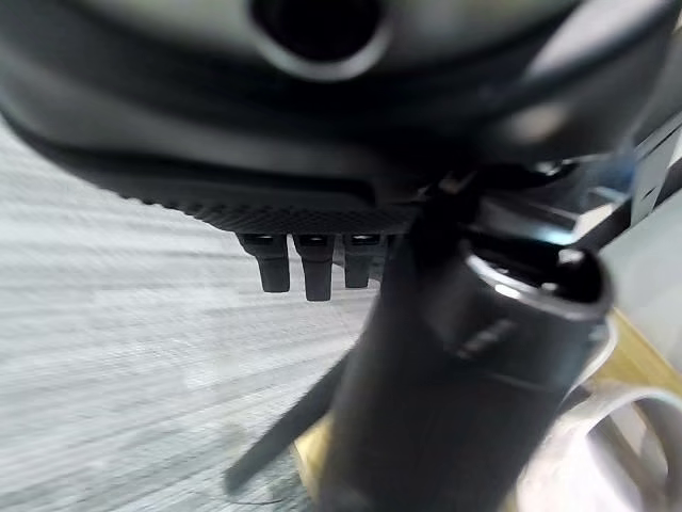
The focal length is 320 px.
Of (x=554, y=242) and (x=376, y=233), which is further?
(x=376, y=233)

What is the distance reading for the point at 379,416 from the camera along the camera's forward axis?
0.261 ft

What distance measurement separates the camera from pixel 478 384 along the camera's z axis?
0.063m

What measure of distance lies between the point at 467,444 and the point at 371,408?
0.024 metres

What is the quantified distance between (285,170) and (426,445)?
67 mm

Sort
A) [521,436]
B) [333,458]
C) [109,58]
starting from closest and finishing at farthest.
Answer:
1. [109,58]
2. [521,436]
3. [333,458]

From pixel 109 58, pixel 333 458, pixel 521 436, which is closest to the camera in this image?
pixel 109 58

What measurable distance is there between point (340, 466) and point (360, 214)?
7.0 cm

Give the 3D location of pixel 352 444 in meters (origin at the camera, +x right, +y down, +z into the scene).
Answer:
(-0.001, 0.047, 0.087)

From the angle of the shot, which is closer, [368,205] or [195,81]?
[195,81]

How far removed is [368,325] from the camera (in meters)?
0.084

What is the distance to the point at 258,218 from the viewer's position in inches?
3.16

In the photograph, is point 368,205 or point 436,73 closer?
point 436,73

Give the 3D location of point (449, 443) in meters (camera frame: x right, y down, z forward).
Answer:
(0.020, 0.038, 0.070)

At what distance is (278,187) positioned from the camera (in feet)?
0.211

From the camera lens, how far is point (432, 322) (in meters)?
0.065

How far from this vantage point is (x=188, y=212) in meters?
0.074

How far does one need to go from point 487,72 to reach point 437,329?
0.044 m

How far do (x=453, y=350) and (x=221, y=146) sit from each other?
56 millimetres

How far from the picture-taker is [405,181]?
0.208 ft

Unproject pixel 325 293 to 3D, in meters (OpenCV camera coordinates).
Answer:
(-0.015, 0.012, 0.156)

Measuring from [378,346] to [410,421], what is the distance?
0.060ft

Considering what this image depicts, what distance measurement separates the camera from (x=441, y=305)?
6.3 centimetres
